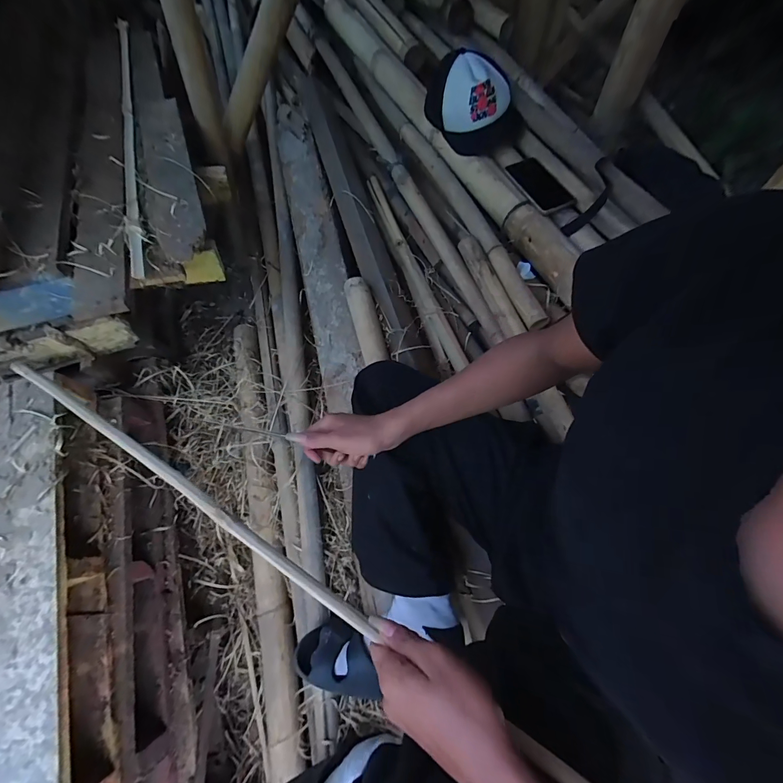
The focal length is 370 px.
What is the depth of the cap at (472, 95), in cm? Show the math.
Endpoints: (471, 49), (471, 156)
True span ≈ 24.7 cm
Apparent span = 156 − 49 = 107 px
Distance = focal length × true span ÷ apparent span = 370 × 24.7 ÷ 107 = 85.4 cm
